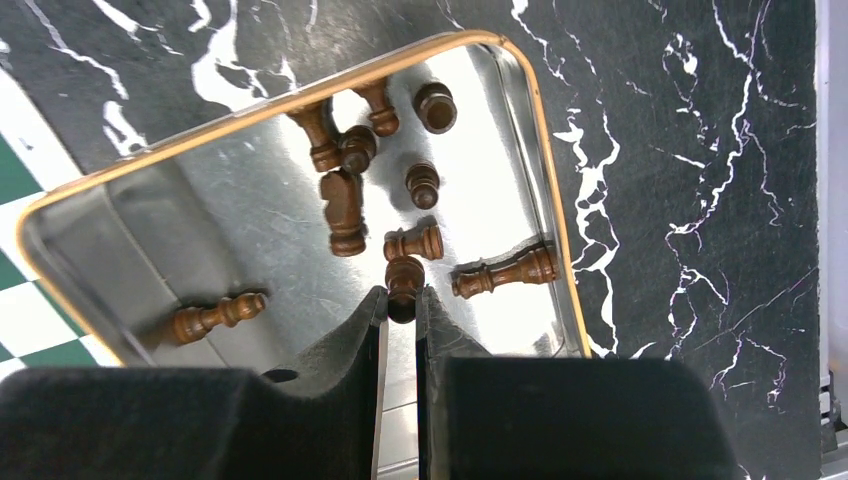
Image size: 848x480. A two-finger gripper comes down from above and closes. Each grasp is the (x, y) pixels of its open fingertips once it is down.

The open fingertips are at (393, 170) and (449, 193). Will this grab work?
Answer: Yes

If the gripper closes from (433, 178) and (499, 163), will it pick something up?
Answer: No

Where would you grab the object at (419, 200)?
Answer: [[383, 188], [462, 168]]

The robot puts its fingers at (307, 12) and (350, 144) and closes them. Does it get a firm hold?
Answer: Yes

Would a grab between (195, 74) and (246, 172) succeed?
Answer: Yes

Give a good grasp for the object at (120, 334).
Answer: [[255, 68], [287, 139]]

